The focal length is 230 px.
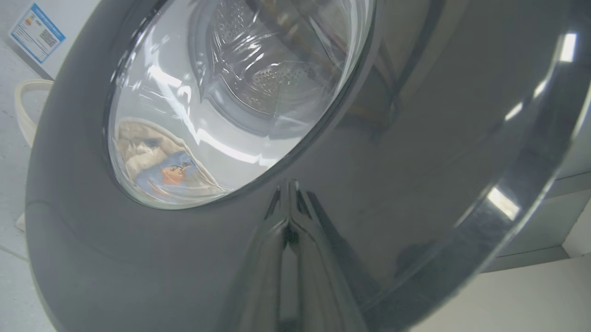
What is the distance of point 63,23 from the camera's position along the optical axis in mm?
379
